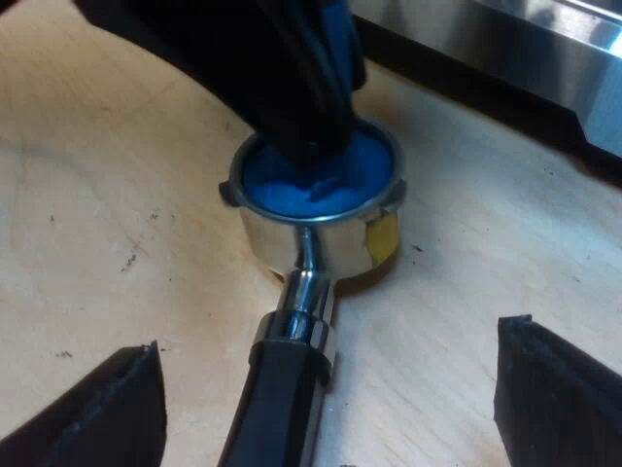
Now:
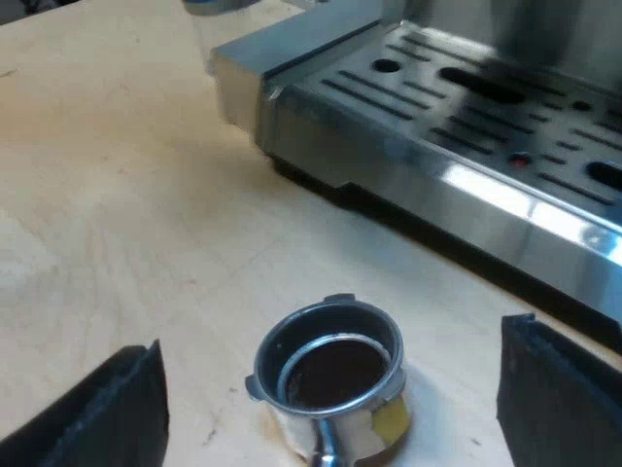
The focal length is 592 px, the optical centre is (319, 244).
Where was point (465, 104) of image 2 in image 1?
out of view
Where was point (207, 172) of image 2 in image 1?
out of view
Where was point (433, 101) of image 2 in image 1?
out of view
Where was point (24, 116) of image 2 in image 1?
out of view
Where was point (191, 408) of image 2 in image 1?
[108, 235]
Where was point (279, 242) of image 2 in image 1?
hidden
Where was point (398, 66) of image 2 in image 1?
out of view
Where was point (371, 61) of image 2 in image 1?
out of view
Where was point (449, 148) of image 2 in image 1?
out of view
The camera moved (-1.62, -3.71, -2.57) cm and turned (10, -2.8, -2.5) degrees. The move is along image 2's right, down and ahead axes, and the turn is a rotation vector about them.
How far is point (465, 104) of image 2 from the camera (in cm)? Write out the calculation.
Match in image 1: out of view, so can't triangulate
Depth ≈ 33.4 cm
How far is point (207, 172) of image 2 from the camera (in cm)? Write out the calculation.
Match in image 1: out of view, so can't triangulate
Depth ≈ 38.7 cm
